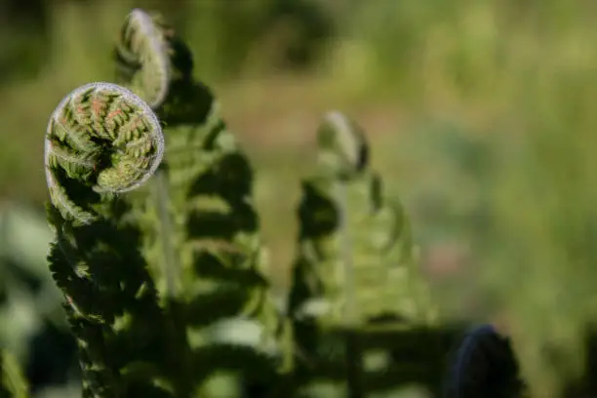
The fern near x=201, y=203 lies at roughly 49.5 centimeters from the camera.
